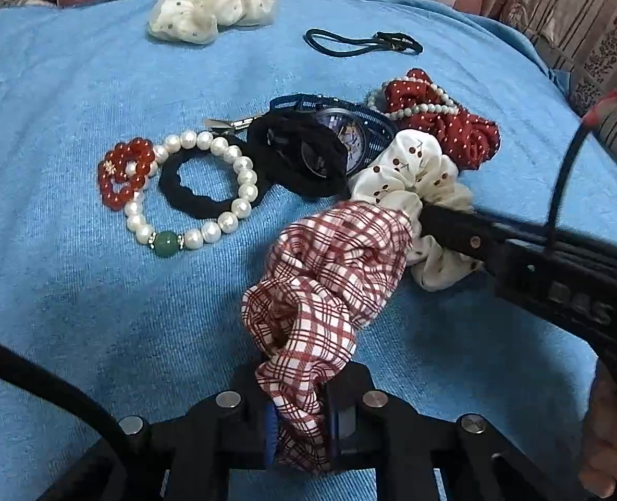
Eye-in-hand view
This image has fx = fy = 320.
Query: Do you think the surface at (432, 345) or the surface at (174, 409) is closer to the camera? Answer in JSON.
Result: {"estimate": "surface at (174, 409)"}
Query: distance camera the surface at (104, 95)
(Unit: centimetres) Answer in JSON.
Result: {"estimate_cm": 17.0}
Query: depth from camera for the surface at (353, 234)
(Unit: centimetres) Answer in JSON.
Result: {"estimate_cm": 10.0}
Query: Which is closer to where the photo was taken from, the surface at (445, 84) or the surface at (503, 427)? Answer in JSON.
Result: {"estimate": "surface at (503, 427)"}
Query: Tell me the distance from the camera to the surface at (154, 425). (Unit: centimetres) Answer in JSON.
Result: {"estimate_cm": 6.4}
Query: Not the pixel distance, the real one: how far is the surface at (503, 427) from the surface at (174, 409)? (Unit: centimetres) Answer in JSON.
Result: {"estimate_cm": 15.2}
